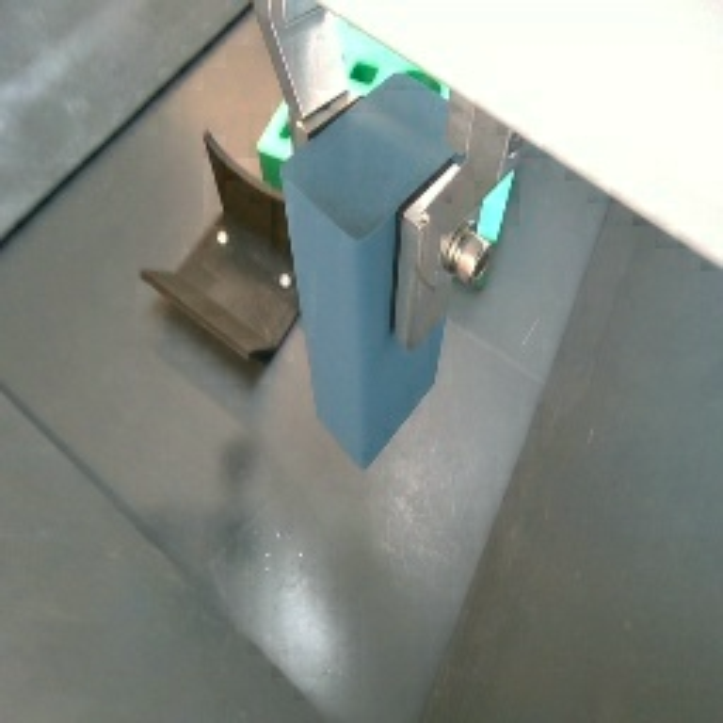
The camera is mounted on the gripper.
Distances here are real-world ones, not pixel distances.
The distance from pixel column 408, row 492 to pixel column 557, row 549 is 108 mm.
Between pixel column 509, row 80 and pixel column 60, row 628, the one more in the foreground is pixel column 509, row 80.
Pixel column 374, row 345 and pixel column 509, row 80 are 80 mm apart.
Comparing pixel column 408, row 492 and pixel column 374, row 345, the more distant object is pixel column 408, row 492.
The z-distance from the camera to pixel column 484, row 396 is 367 mm.
From the viewpoint of this photo, pixel column 377, row 269 is 119 mm away.
The distance of pixel column 377, row 269 from pixel column 60, row 628 is about 253 mm.
The distance from the camera to pixel column 557, row 549 is 272 mm.
